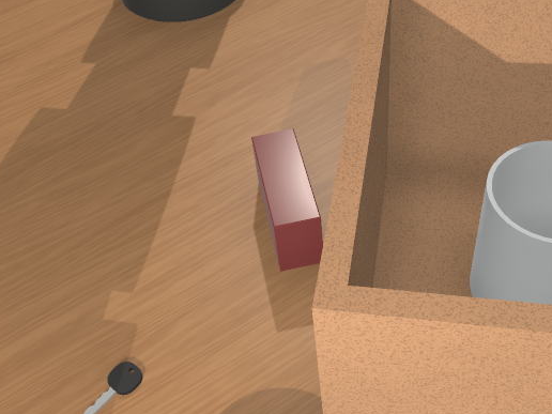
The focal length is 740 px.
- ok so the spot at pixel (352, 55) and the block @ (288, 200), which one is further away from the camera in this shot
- The spot at pixel (352, 55).
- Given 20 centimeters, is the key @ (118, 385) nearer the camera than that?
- Nope.
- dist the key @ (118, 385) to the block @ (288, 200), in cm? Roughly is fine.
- 17 centimeters.
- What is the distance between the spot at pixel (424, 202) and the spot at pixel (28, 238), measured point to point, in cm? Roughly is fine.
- 31 centimeters.
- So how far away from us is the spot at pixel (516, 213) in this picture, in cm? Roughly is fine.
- 51 centimeters.
